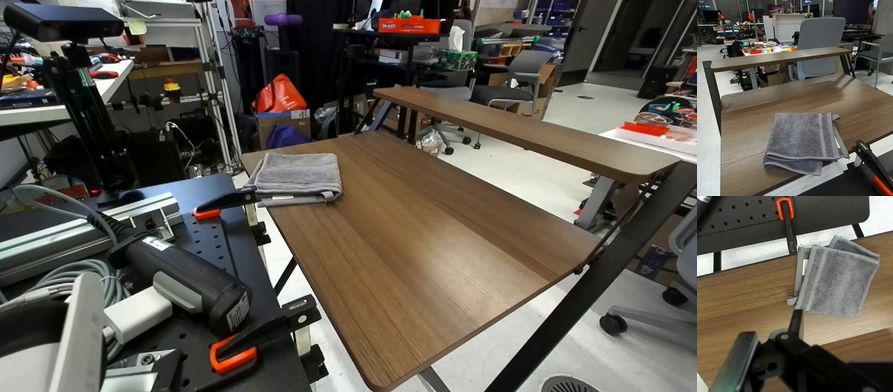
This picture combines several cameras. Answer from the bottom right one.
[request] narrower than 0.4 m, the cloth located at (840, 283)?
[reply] Yes
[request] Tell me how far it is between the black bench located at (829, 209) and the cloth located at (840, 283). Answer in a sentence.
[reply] It's about 0.159 m.
